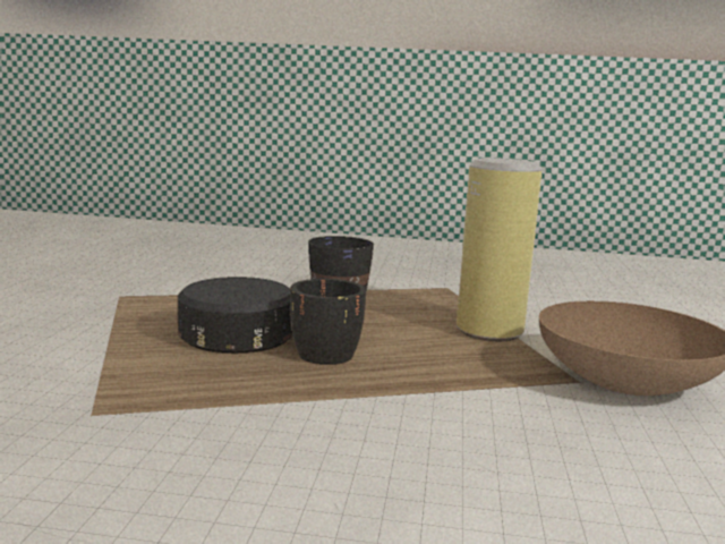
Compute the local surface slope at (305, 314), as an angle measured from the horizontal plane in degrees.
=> 88°
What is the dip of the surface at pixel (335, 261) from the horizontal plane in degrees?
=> 86°
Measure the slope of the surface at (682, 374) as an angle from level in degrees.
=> 68°
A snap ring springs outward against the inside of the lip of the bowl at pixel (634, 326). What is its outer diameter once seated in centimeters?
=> 12 cm
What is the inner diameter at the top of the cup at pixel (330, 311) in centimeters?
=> 4 cm
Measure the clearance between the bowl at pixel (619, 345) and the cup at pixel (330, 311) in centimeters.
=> 12 cm
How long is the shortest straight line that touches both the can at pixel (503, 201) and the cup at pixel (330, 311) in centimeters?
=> 9 cm
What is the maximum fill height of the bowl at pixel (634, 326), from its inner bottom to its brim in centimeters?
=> 3 cm
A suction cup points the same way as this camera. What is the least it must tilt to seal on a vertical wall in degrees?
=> 14°
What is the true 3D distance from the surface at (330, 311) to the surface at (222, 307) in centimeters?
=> 8 cm
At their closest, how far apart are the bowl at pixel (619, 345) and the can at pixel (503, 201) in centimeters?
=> 3 cm
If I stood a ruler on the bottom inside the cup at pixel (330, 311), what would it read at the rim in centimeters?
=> 4 cm
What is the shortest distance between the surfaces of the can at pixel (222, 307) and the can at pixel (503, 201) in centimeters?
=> 13 cm
